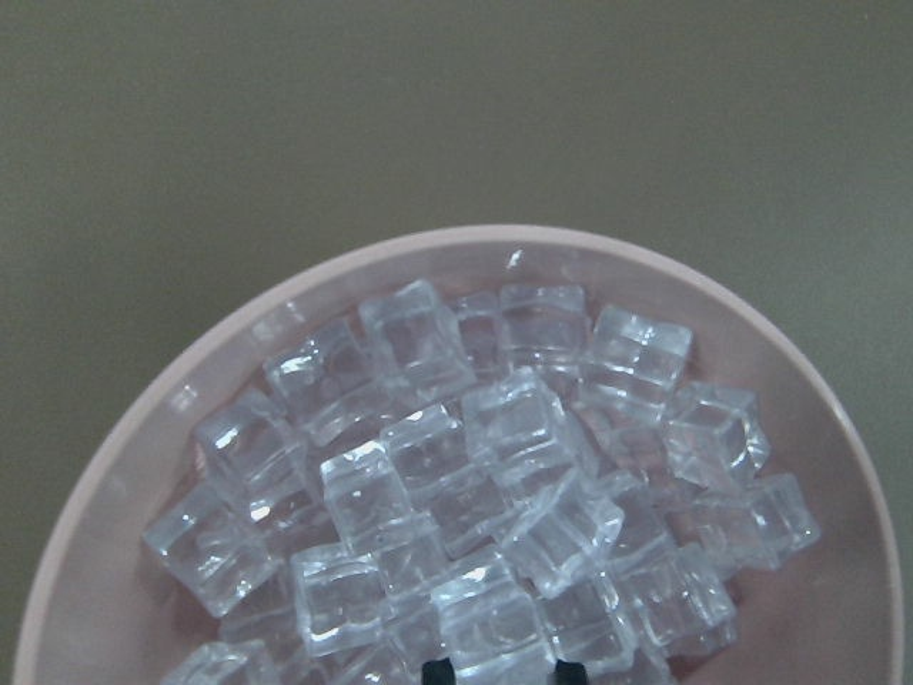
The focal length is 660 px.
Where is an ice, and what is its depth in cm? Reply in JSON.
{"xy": [207, 545], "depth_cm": 16.5}
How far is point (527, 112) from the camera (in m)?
0.241
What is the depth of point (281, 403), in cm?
16.8
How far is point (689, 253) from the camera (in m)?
0.257
